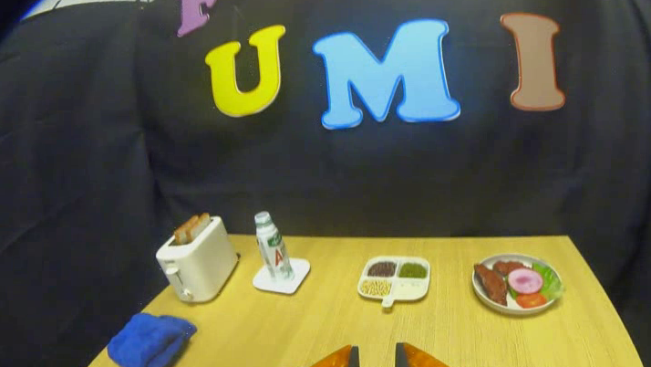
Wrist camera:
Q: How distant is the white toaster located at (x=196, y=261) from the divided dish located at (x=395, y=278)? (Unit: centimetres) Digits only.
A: 47.3
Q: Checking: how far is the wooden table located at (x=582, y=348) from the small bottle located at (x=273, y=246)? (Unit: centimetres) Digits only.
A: 69.0
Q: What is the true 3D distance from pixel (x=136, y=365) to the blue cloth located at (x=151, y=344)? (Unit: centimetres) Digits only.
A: 6.7
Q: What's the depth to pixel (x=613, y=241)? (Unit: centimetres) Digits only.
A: 55.1
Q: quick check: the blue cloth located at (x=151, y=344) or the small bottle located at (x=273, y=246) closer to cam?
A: blue cloth
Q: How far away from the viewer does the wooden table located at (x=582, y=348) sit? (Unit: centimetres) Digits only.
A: 28.8
